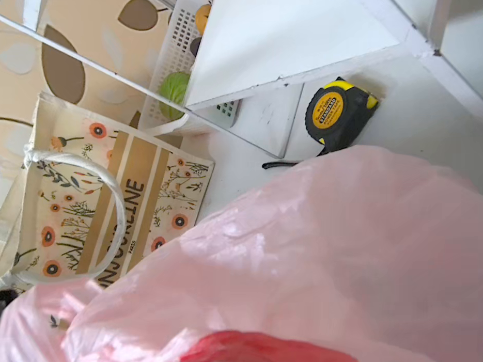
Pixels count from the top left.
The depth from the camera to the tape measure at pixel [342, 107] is 15.0 in.
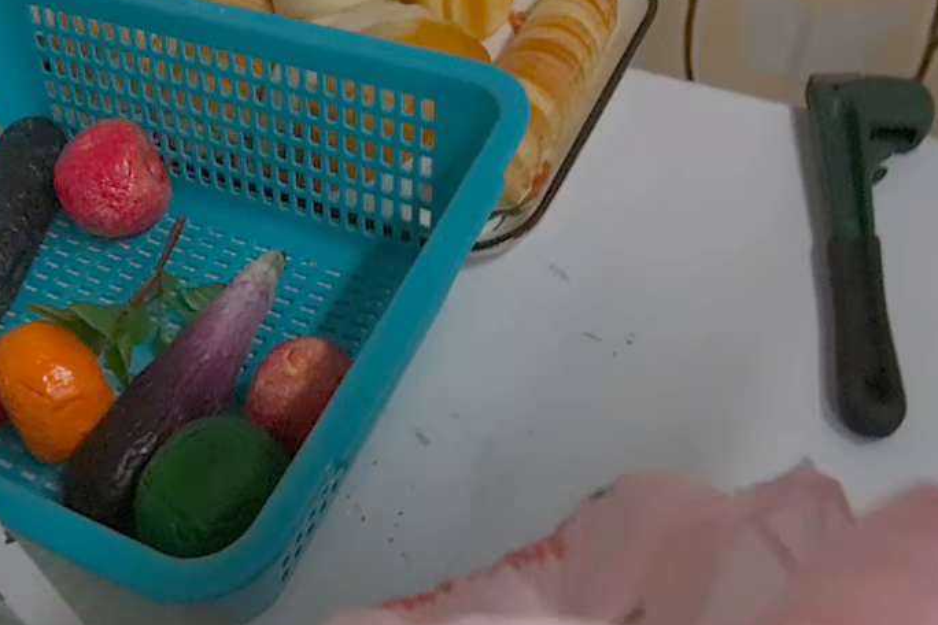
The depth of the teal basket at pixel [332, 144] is 18.3 in.
